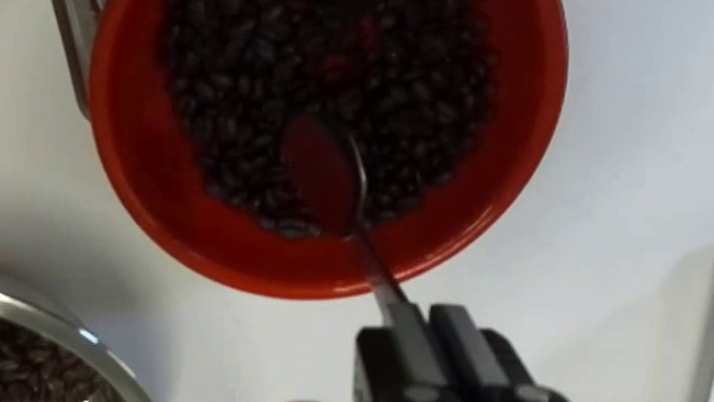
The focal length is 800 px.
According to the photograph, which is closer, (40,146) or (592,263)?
(40,146)

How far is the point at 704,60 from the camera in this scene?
1.162 ft

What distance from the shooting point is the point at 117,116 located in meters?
0.275

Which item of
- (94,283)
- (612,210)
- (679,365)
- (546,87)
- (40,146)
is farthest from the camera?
(679,365)

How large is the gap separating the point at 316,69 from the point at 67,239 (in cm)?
13.4

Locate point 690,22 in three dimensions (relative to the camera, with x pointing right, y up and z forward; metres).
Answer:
(0.132, 0.070, 0.345)

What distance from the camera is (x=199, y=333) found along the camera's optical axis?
37.9 cm

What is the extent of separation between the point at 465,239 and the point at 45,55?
177 millimetres

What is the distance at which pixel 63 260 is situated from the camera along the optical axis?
13.73 inches

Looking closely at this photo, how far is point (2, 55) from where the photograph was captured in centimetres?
30.3

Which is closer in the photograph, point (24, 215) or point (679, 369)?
point (24, 215)

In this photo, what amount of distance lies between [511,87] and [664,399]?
8.88 inches

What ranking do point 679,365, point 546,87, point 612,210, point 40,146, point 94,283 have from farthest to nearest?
point 679,365 > point 612,210 > point 94,283 > point 40,146 > point 546,87

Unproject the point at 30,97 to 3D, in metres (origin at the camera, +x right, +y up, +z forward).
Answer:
(-0.129, 0.041, 0.312)

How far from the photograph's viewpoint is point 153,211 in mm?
287

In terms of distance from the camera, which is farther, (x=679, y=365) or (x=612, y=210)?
(x=679, y=365)

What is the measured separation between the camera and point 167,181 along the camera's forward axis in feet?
1.002

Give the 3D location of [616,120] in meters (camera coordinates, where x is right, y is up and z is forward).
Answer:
(0.110, 0.034, 0.361)

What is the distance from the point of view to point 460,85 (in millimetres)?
317

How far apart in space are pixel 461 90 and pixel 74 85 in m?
0.150

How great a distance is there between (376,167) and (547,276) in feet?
0.387

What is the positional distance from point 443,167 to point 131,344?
0.172m

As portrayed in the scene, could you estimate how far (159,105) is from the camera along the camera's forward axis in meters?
0.306
